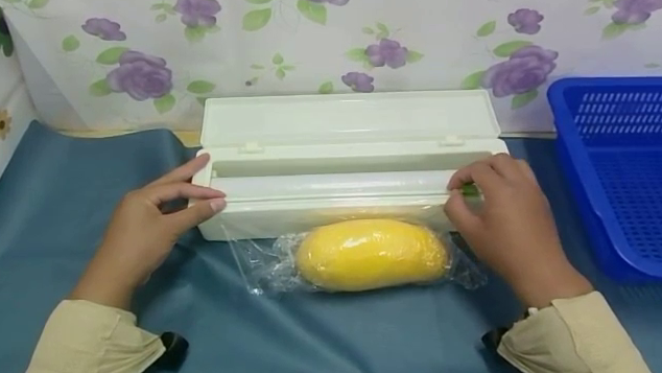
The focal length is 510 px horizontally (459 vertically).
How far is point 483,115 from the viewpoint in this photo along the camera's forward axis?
0.576 meters

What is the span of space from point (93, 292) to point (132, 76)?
0.946ft

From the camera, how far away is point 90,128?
2.161ft

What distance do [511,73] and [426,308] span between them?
31.3cm

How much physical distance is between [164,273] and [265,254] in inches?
4.27

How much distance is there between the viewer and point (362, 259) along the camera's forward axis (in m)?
0.492

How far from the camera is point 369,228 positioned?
1.674 ft

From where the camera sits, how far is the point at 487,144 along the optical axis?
572mm

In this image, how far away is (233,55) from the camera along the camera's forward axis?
0.562 metres

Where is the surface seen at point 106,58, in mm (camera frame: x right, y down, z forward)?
(-253, -159, 556)

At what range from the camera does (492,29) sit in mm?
543

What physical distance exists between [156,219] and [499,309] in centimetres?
35.6

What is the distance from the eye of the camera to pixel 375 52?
22.23 inches

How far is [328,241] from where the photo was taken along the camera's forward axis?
49.7 centimetres

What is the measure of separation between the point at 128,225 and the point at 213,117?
0.178 m

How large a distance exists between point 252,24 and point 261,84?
94 millimetres

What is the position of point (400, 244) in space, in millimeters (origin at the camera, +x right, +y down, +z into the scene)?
(66, 60, 500)

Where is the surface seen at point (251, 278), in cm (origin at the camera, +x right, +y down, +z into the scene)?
(-7.9, 10.0, 52.4)
